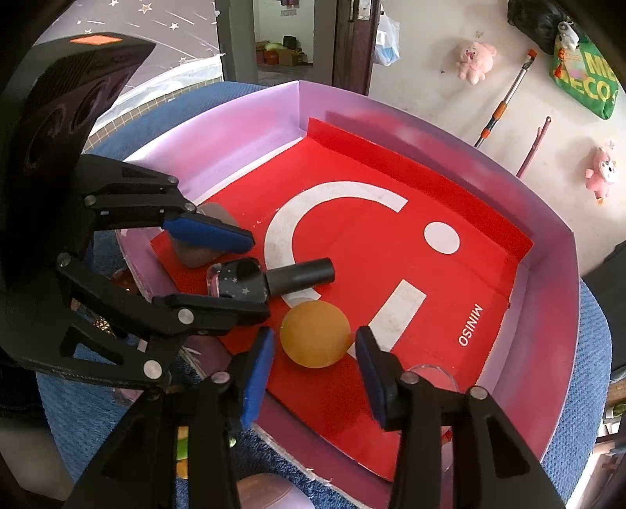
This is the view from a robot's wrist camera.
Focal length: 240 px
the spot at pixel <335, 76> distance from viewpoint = 1061 mm
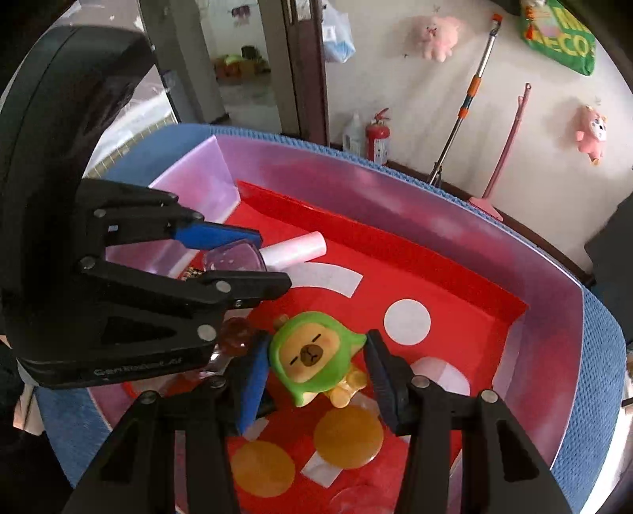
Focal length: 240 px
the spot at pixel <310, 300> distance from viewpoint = 169 mm
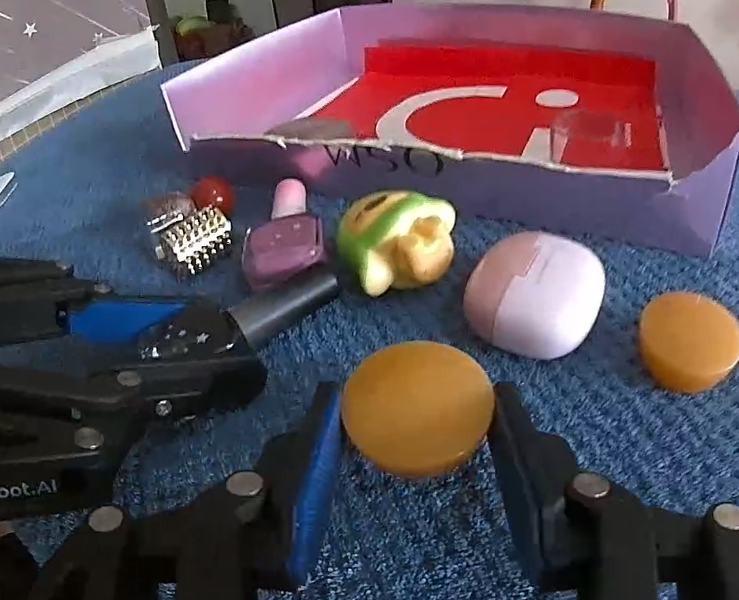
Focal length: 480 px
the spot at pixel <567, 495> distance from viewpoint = 74 mm
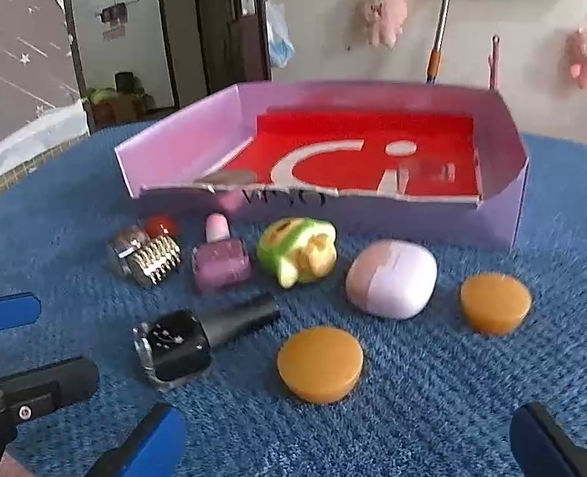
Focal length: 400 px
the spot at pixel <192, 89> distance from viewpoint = 1676 mm
